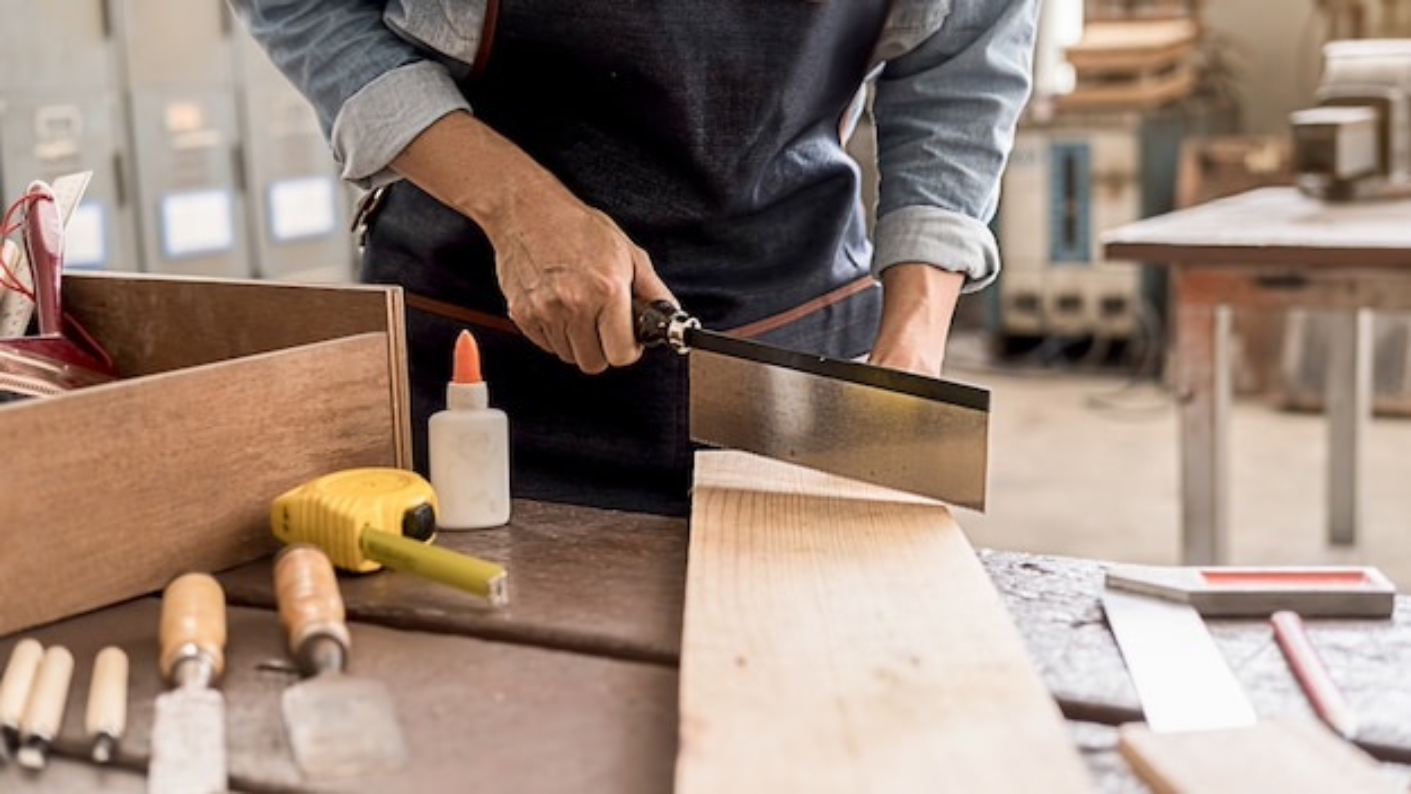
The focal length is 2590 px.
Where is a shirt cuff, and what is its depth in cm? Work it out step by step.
Pixel: (391, 120)
Opposite edges: (341, 165), (445, 68)
Size in the image = √((445 − 341)² + (165 − 68)²) = 142 px
Actual size ≈ 10.8 cm
Distance = focal length × actual size / size in the image = 2590 × 10.8 / 142 = 197.0 cm
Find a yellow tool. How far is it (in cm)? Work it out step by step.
Pixel: (382, 528)
Opposite edges: (285, 492), (506, 576)
Size in the image = √((506 − 285)² + (576 − 492)²) = 236 px
Actual size ≈ 16.2 cm
Distance = focal length × actual size / size in the image = 2590 × 16.2 / 236 = 177.8 cm
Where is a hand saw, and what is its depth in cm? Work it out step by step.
Pixel: (828, 409)
Opposite edges: (639, 337), (986, 463)
Size in the image = √((986 − 639)² + (463 − 337)²) = 369 px
Actual size ≈ 26.8 cm
Distance = focal length × actual size / size in the image = 2590 × 26.8 / 369 = 188.1 cm
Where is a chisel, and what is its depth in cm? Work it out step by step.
Pixel: (325, 691)
Opposite edges: (291, 547), (357, 774)
Size in the image = √((357 − 291)² + (774 − 547)²) = 236 px
Actual size ≈ 14.2 cm
Distance = focal length × actual size / size in the image = 2590 × 14.2 / 236 = 155.8 cm
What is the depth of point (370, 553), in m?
1.753
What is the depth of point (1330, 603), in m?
1.719
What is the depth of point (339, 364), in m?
1.848
